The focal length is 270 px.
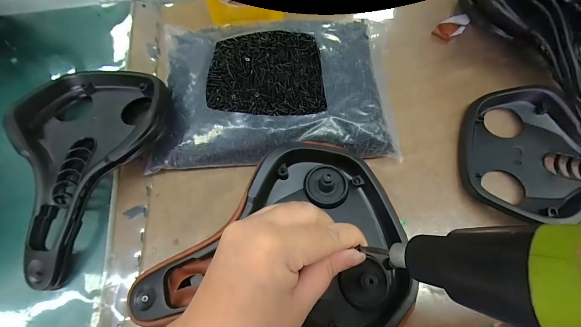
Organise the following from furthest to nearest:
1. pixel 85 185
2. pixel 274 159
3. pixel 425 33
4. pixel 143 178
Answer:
pixel 425 33, pixel 143 178, pixel 85 185, pixel 274 159

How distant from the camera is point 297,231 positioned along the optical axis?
15.0 cm

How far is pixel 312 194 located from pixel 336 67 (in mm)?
160

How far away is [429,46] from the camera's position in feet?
1.273

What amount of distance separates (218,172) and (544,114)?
1.307 ft

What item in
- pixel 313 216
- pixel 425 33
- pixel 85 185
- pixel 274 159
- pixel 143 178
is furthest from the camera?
pixel 425 33

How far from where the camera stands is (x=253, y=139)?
0.997 feet

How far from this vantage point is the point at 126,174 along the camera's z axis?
329mm

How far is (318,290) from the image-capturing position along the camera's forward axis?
6.50 inches

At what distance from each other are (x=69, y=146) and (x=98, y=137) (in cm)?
3.1

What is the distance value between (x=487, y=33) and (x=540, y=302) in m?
0.430

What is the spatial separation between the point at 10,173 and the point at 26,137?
14.3cm

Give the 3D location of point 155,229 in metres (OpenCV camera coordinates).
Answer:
(-0.149, 0.073, 0.304)

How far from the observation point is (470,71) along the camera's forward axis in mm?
371

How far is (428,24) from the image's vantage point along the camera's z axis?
0.405m

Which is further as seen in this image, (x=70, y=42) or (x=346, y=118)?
(x=70, y=42)

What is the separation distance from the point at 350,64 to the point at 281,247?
0.264 meters

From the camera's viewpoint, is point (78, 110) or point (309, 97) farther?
point (78, 110)

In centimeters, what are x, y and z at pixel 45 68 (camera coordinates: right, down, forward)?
(-35.4, -13.7, 39.6)

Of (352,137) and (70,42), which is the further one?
(70,42)

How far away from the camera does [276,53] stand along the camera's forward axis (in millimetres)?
336

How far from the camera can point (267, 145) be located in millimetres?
306

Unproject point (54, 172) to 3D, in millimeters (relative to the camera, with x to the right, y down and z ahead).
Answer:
(-249, 10, 289)
